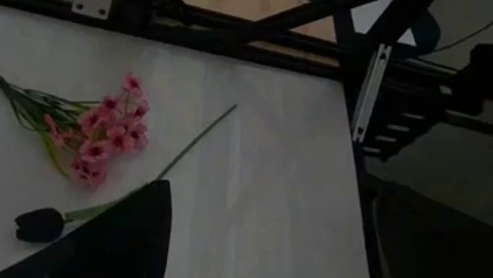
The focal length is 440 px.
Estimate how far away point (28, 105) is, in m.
0.520
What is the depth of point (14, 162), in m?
0.496
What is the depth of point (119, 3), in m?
0.615
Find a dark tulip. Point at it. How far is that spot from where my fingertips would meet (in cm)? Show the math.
Where the fingertips would meet: pixel (280, 206), depth ~ 11.0 cm
Dark tulip: pixel (41, 221), depth ~ 44.7 cm
Forward = object depth - fingertip depth = 44.7 - 11.0 = 33.7 cm
Right of the fingertips ~ -21.5 cm
Down from the fingertips ~ 7.6 cm
Total distance = sqrt(forward**2 + right**2 + down**2) = sqrt(33.7**2 + (-21.5)**2 + 7.6**2) = 40.7 cm
